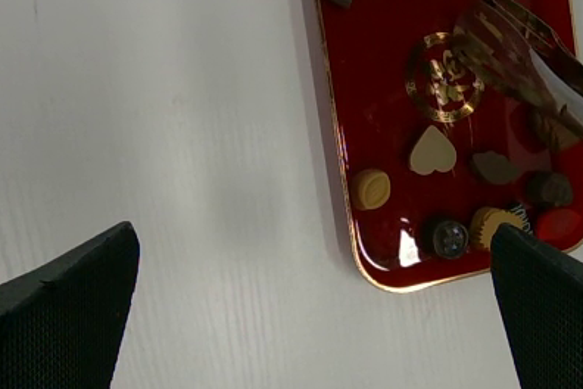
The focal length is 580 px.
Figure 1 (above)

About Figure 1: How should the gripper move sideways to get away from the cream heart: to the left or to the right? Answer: left
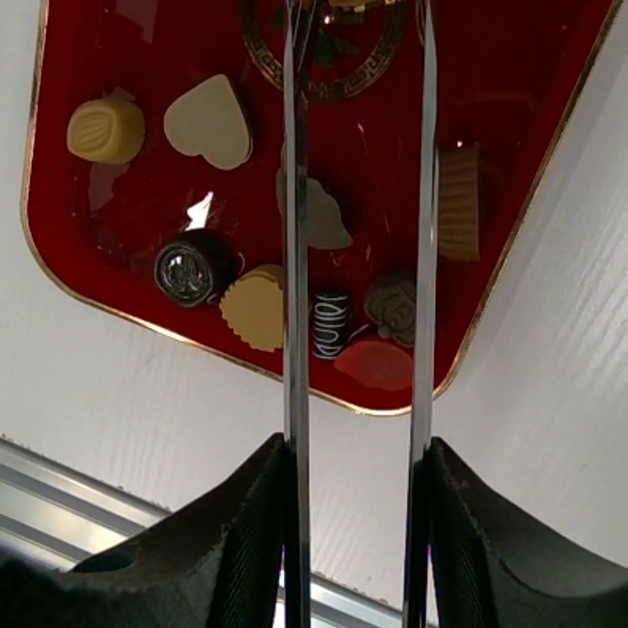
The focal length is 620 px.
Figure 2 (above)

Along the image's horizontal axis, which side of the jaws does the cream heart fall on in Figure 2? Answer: left
